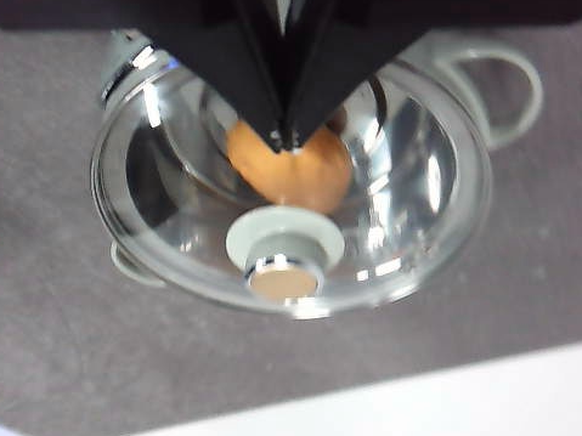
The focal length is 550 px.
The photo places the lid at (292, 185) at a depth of 37.7 centimetres.
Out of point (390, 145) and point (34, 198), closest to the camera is point (390, 145).
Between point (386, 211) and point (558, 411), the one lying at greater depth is point (558, 411).
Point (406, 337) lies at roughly 72.7 centimetres from the camera.
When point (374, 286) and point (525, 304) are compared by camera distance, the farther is point (525, 304).
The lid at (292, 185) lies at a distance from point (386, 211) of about 8.1 centimetres.
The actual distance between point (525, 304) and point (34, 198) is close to 55.9 centimetres.
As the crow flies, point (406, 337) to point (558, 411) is 21.0 centimetres.
